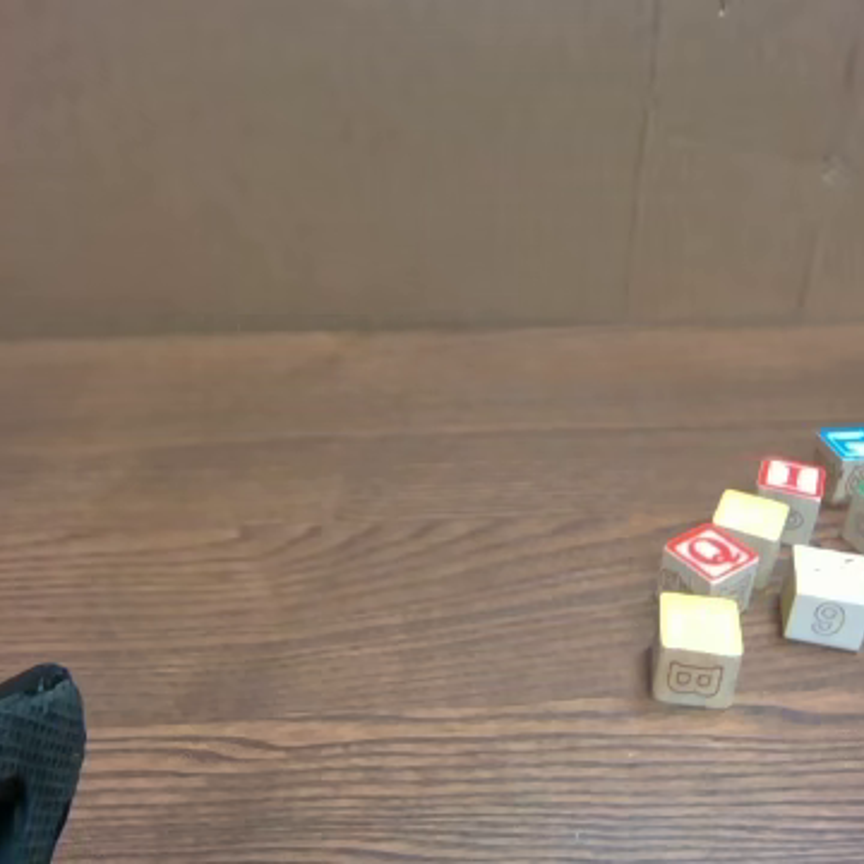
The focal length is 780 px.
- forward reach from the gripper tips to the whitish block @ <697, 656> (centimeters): 15
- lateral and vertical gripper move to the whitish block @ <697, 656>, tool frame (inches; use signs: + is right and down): [3, 5]
